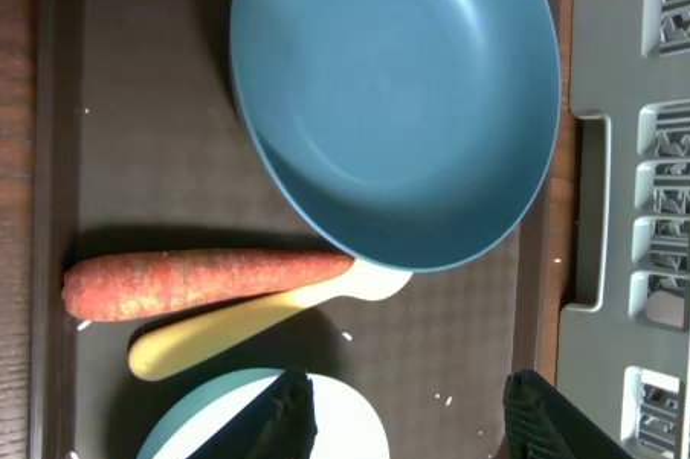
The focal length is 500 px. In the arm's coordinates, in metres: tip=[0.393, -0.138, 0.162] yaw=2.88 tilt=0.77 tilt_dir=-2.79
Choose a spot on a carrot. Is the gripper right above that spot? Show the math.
Carrot: at (122, 287)
Where the gripper would land: (195, 287)
Gap right in the picture ≈ -0.027 m
Gap up in the picture ≈ 0.003 m
Picture right, in the arm's axes = (cos(yaw), sin(yaw)) = (cos(2.88), sin(2.88)) = (-0.966, 0.259)
Picture up, in the arm's axes = (-sin(yaw), cos(yaw)) = (-0.259, -0.966)
Move = gap right × picture right + gap up × picture up = -0.027 × (-0.966, 0.259) + 0.003 × (-0.259, -0.966) = (0.025, -0.010) m
Target = tip + move = (0.393, -0.138) + (0.025, -0.010) = (0.418, -0.148) m
Length of the move = √(0.025² + (-0.010)²) = 0.027 m
Lined up (within 0.02 m)? 0.027 ≥ 0.02, so no
